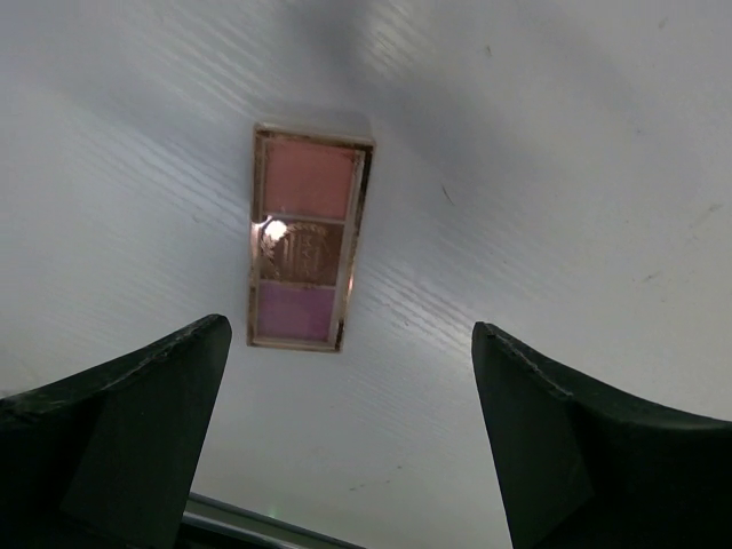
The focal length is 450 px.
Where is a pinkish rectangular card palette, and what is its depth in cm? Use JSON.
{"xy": [311, 177], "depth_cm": 17.8}
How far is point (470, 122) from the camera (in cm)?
17.7
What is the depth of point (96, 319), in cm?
21.2
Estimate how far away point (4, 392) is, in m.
0.23
